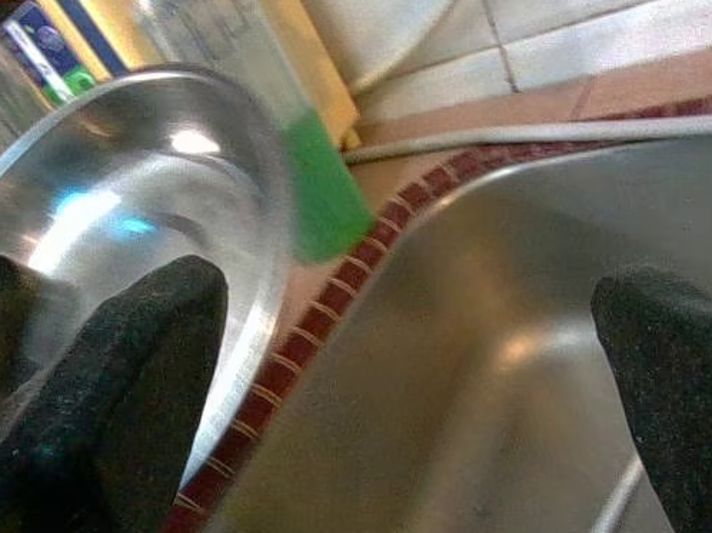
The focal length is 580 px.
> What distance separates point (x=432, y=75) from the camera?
About 17.0 inches from the camera.
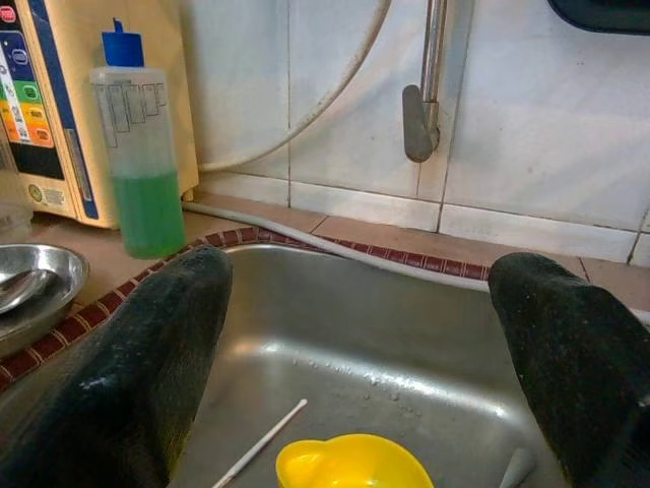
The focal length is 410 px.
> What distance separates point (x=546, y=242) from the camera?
About 16.9 inches from the camera.
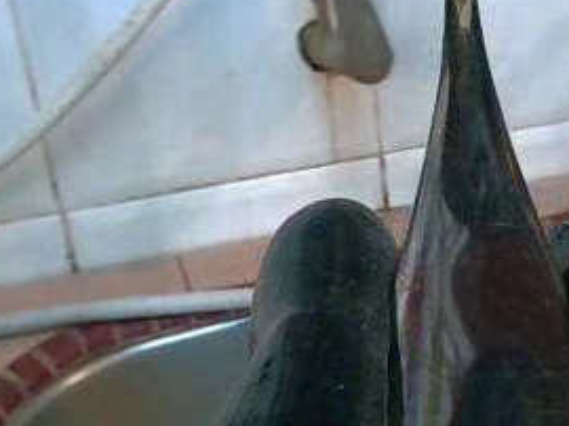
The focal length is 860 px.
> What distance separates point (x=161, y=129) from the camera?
About 19.3 inches from the camera.
